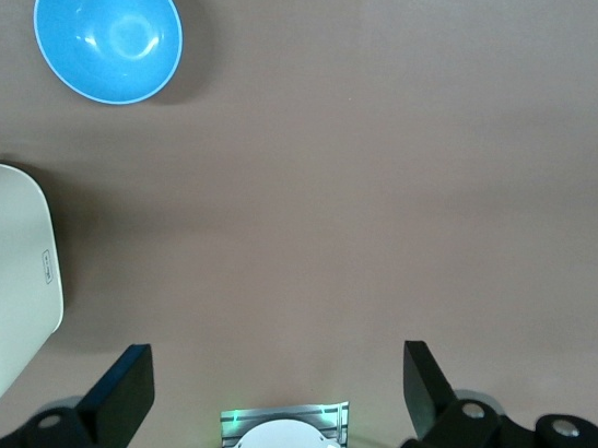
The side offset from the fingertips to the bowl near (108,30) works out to 19.9cm left.
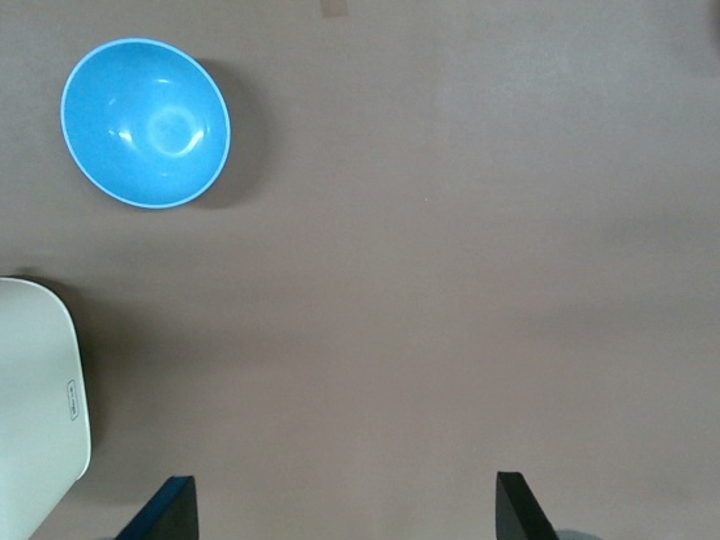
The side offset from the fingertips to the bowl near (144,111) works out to 20.5cm left.
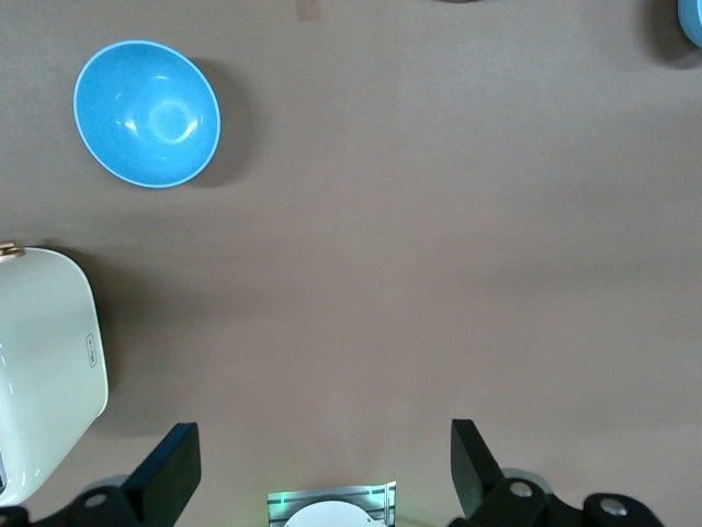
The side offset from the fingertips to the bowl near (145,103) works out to 21.1cm left.
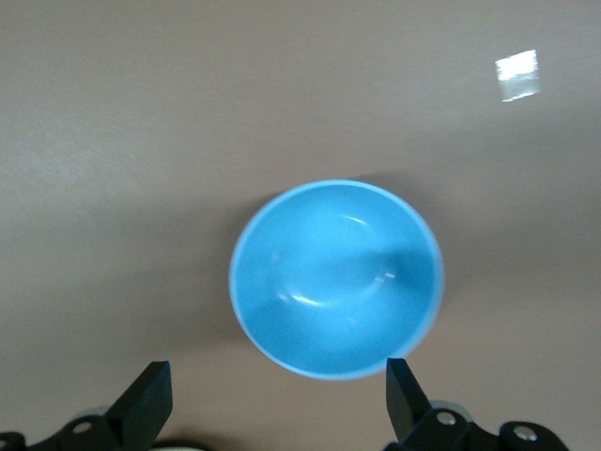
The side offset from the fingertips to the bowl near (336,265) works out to 3.5cm right.
